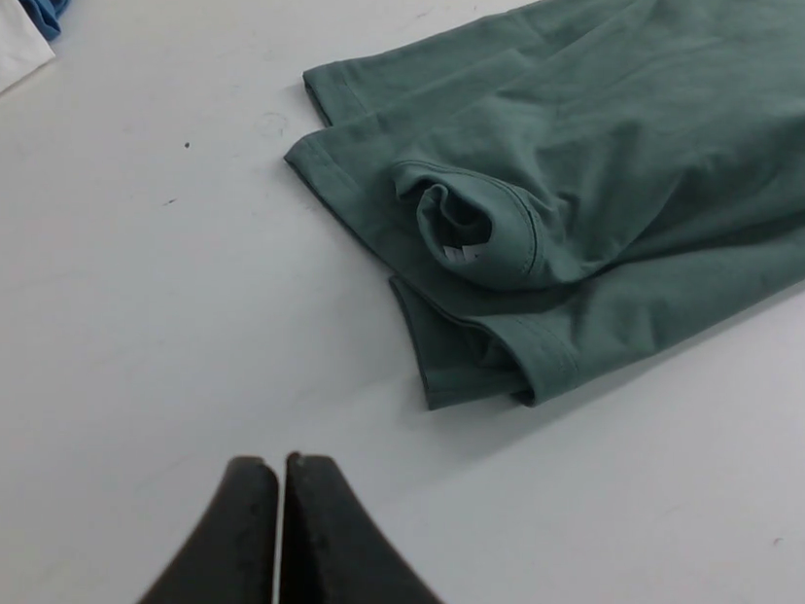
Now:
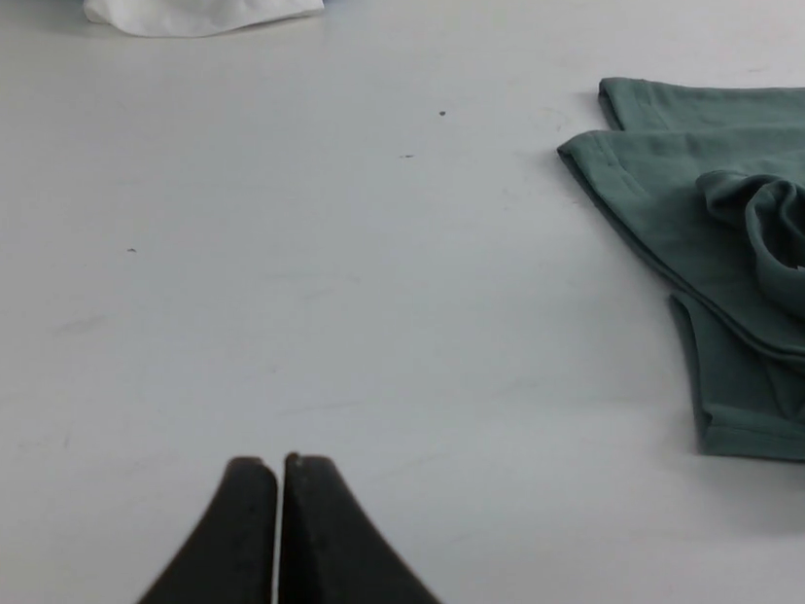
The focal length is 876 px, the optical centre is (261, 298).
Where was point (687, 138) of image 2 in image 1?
[378, 118]
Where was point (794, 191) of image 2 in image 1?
[446, 191]
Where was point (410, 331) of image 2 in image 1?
[211, 376]
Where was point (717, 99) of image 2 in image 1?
[397, 61]
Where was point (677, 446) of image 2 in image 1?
[412, 407]
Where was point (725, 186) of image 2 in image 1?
[405, 181]
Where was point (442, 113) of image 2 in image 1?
[185, 143]
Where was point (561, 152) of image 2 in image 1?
[287, 160]
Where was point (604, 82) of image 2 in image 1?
[306, 74]
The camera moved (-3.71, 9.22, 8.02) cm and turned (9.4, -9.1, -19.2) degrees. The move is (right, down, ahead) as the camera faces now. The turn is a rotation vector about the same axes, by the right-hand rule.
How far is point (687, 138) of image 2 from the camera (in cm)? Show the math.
In image 1: (378, 118)
Lens distortion: small
Corrected for the turn = (378, 118) rotated by (-9.4, 9.1, 19.2) degrees = (549, 331)
Shift in y = 331 − 138 = 193 px
Pixels from centre = 331 − 298 = 33 px
Depth = (focal length × move down − pixels from centre × move ahead) ÷ shift = (876 × 9.22 − 33 × 8.02) ÷ 193 = (8076.72 − 264.66) ÷ 193 = 7812.06 ÷ 193 = 40.5 cm
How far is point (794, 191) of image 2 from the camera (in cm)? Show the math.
In image 1: (446, 191)
Lens distortion: small
Corrected for the turn = (446, 191) rotated by (-9.4, 9.1, 19.2) degrees = (597, 425)
Shift in y = 425 − 191 = 234 px
Pixels from centre = 425 − 298 = 127 px
Depth = (focal length × move down − pixels from centre × move ahead) ÷ shift = (876 × 9.22 − 127 × 8.02) ÷ 234 = (8076.72 − 1018.54) ÷ 234 = 7058.18 ÷ 234 = 30.2 cm
